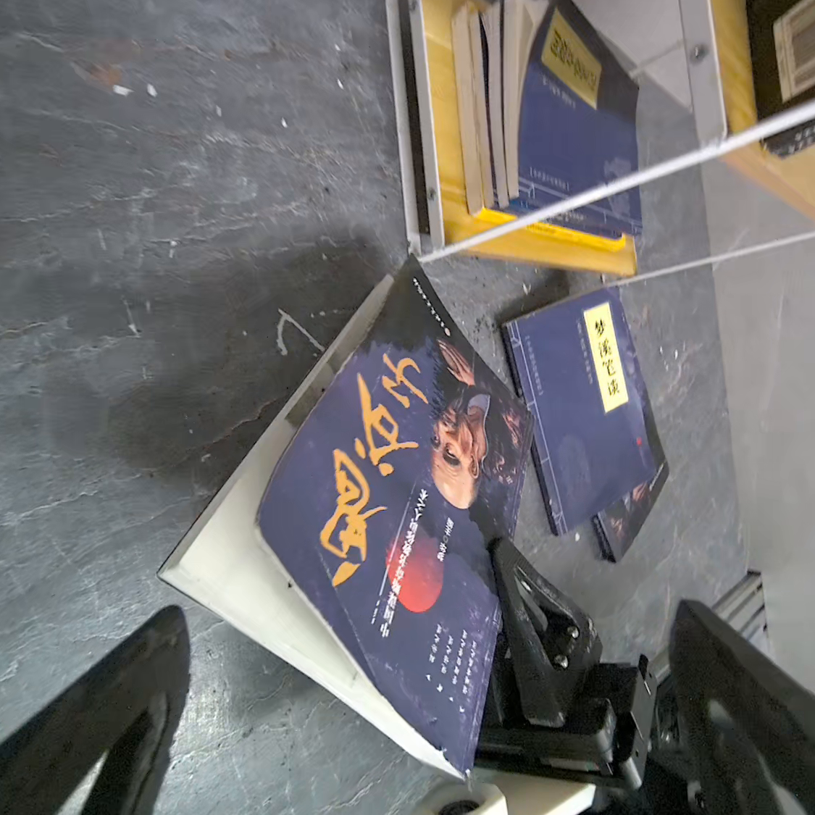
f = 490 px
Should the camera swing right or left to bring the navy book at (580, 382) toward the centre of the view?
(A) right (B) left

A

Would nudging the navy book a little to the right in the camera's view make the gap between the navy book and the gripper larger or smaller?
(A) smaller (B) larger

B

